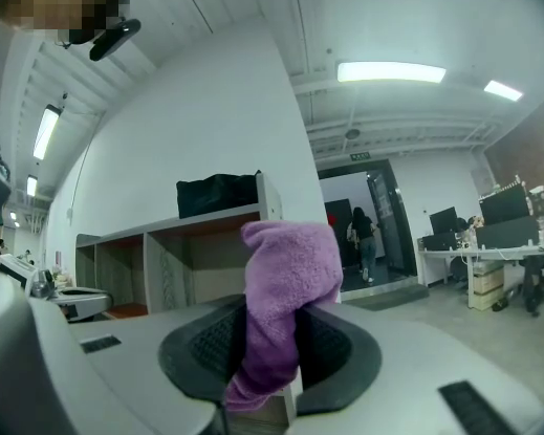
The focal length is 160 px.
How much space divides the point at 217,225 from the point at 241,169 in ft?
0.604

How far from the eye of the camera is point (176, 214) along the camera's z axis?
42.8 cm

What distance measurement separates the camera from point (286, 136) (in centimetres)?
38.5

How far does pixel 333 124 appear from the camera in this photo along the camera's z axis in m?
1.909

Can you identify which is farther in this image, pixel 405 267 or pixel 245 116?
pixel 405 267

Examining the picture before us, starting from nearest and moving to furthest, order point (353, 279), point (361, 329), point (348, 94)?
point (361, 329) → point (348, 94) → point (353, 279)

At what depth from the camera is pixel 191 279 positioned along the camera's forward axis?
366 millimetres

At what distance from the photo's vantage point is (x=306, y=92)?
1.495 metres

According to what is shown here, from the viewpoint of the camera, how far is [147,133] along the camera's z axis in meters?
0.591

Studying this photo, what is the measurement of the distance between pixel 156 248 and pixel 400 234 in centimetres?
362.2

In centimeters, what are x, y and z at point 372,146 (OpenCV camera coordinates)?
(191.1, -134.9, 254.1)

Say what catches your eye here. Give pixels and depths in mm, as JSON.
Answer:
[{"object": "black bag", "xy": [219, 196], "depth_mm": 258}, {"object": "shelf", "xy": [198, 251], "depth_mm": 382}, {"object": "cloth", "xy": [286, 292], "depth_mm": 84}]

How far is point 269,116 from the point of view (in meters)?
0.413

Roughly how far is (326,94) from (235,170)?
188.1 cm

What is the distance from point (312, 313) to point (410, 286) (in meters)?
3.475

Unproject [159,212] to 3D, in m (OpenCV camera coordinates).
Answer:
(-0.366, -0.017, 0.450)

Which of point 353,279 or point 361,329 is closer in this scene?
point 361,329

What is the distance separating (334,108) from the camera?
172.0 centimetres
